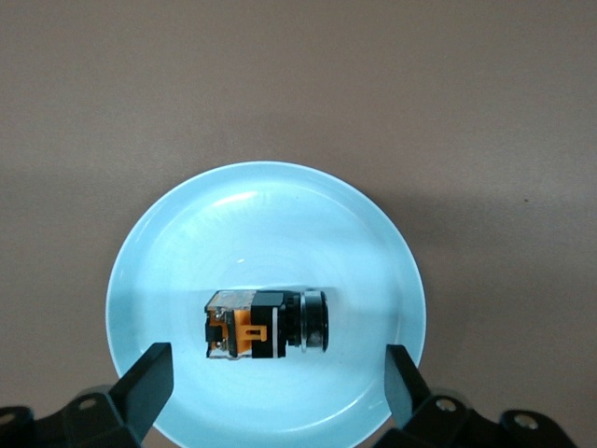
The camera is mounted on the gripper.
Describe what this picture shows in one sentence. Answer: A black and orange push-button switch lies on a round, light blue plate on a plain surface, with the two dark fingers of a gripper reaching in from the bottom.
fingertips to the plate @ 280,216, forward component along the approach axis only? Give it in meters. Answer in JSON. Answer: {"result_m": 0.058}
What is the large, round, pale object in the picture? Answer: A plate
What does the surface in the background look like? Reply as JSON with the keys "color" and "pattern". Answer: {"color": "brownish grey", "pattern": "plain"}
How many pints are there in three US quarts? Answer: There are six pints in three US quarts.
